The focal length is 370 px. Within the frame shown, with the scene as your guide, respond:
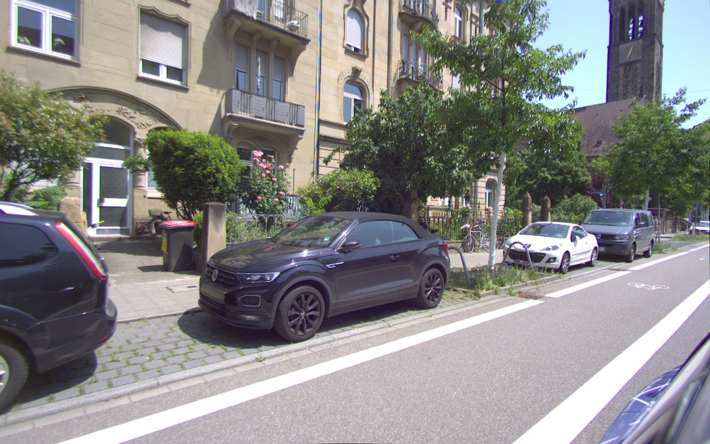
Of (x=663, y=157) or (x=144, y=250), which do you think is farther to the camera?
(x=663, y=157)

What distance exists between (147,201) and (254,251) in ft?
30.7

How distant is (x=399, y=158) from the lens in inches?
517

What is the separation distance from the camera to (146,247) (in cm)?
1078

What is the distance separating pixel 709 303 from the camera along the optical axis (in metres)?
6.80

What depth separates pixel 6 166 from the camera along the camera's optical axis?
753 cm

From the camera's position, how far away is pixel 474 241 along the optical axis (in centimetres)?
1462

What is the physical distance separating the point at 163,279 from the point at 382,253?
15.9ft

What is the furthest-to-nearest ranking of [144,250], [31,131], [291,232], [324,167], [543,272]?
[324,167], [144,250], [543,272], [31,131], [291,232]

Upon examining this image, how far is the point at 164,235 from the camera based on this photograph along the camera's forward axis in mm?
8174

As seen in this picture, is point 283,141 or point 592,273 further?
point 283,141

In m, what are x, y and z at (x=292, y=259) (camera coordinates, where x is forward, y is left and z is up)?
(4.41, 0.70, -0.49)

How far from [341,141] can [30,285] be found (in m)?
15.5

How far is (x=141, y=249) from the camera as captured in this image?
10527 mm

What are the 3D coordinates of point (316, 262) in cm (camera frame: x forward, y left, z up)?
(450, 41, -53)

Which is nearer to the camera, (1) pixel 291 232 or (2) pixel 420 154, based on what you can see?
(1) pixel 291 232

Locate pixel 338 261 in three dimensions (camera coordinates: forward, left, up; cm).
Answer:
(470, 16, -53)

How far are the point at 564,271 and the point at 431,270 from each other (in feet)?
20.8

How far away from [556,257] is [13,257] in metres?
11.2

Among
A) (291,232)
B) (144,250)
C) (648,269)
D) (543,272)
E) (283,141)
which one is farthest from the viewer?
(283,141)

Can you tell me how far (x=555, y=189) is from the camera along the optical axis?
135 ft

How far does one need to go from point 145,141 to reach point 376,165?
696 cm

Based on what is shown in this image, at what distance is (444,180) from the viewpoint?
1224 cm
